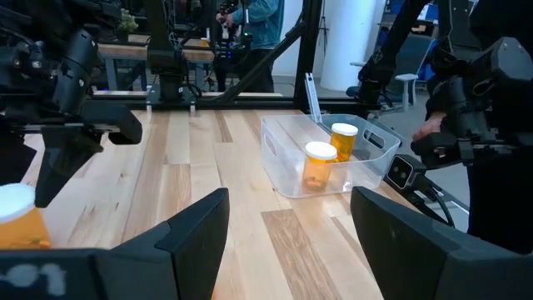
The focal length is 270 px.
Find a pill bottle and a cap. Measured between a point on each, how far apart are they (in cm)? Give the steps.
Pill bottle: at (321, 152), depth ≈ 38.5 cm
Cap: at (17, 194), depth ≈ 24.6 cm
Difference across the image ≈ 30.9 cm
Depth difference = 38.5 - 24.6 = 13.9 cm
Straight-line distance = √(difference across the image² + depth difference²) = √(30.9² + 13.9²) = 33.9 cm
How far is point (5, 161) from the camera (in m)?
0.260
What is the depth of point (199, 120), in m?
0.658
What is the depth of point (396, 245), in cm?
7.4
